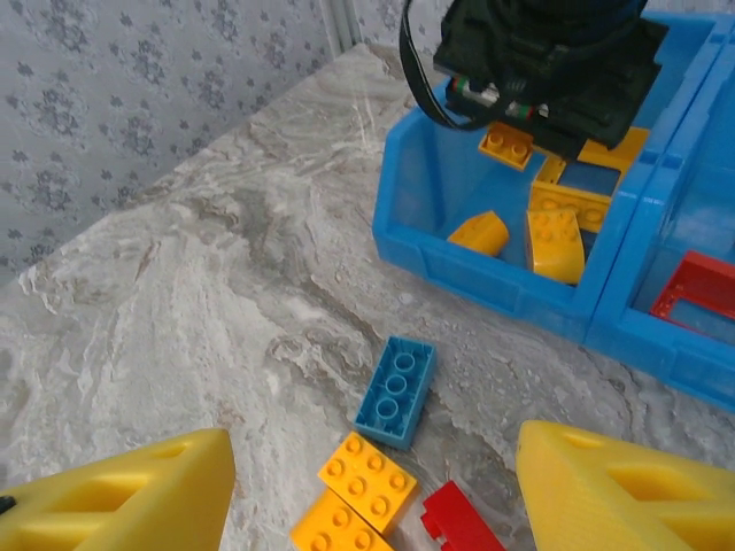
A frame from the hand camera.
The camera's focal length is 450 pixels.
Quick one: the red brick @ (459,517) nearer the lens than the loose orange-yellow brick @ (368,475)? Answer yes or no. Answer: yes
Depth reading at the light blue brick @ (396,390)? Answer: I'd say 28.1 centimeters.
Work out how far the spot at (356,138) is from the camera's viewpoint. Answer: 49.9 centimeters, roughly.
the depth at the spot at (433,413)? Answer: The depth is 28.0 centimeters.
